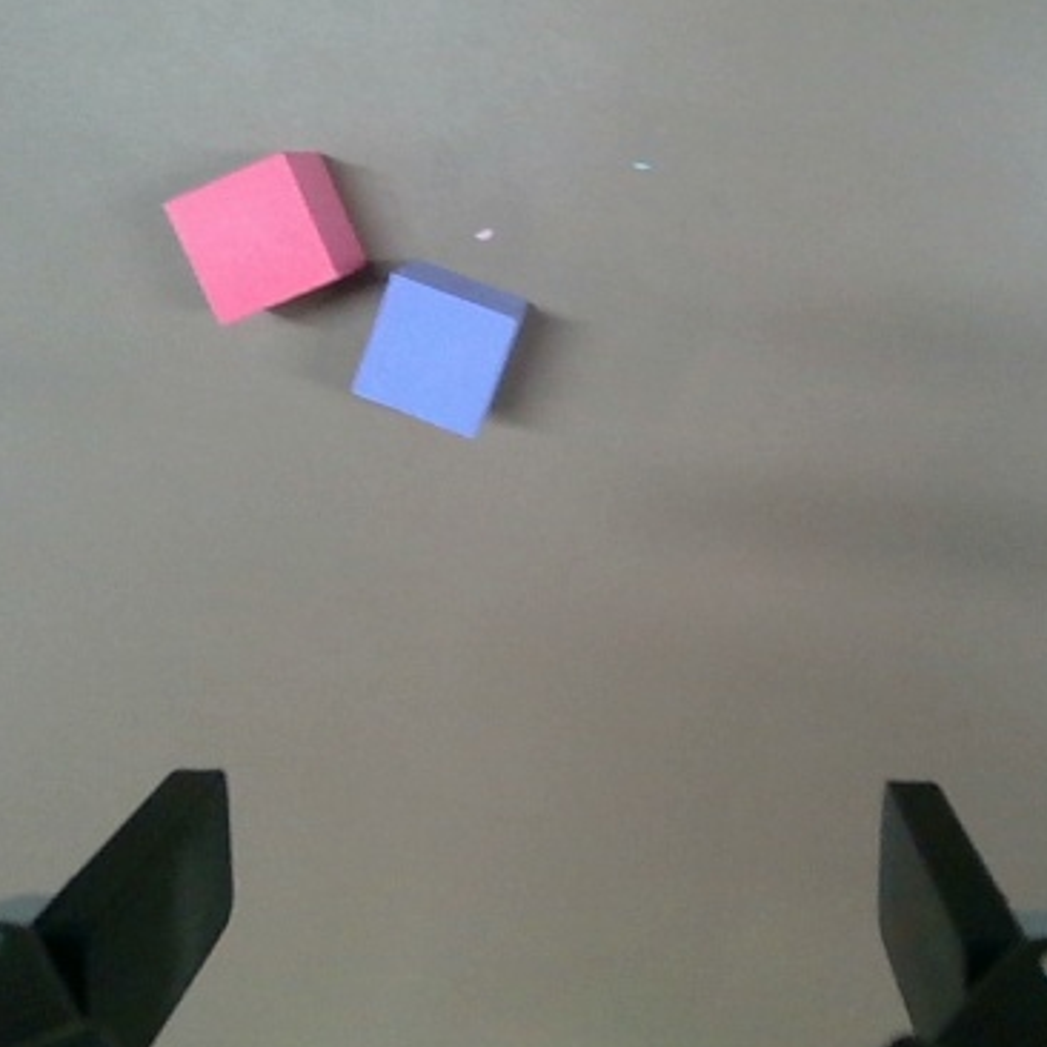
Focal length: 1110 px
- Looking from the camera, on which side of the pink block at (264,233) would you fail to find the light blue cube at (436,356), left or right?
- Left.
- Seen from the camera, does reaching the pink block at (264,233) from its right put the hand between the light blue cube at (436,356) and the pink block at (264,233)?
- Yes.
